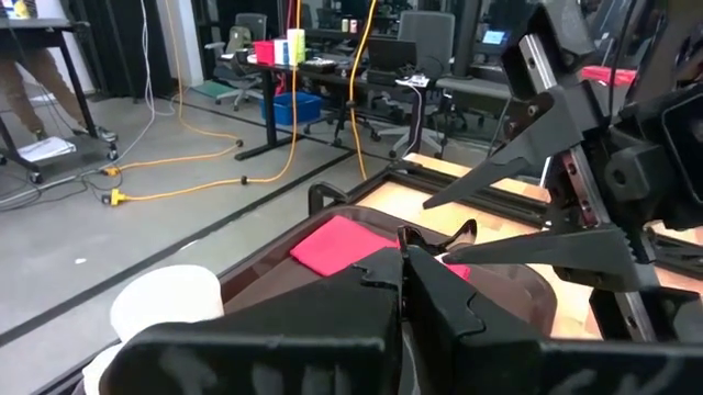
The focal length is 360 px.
Operator: Estimate the true distance between the surface at (542, 159) and the surface at (132, 83). Reply in plain English.
Robot: Straight-line distance, the surface at (542, 159) to the surface at (132, 83): 5.21m.
Operator: How far off is the surface at (309, 181) from whoever took this picture? Reply in plain English.
Robot: The surface at (309, 181) is at a depth of 2.74m.
Operator: between the surface at (35, 142) and the surface at (170, 57) which is further from camera
Reply in plain English.
Robot: Of the surface at (35, 142) and the surface at (170, 57), the more distant from the viewpoint is the surface at (170, 57).
Operator: the depth at the surface at (542, 159)? Reply in plain English.
Robot: Looking through the camera, the surface at (542, 159) is about 0.17m away.
Operator: Is the camera closer to the surface at (480, 270) than to the surface at (132, 83)? (Y/N)
Robot: Y
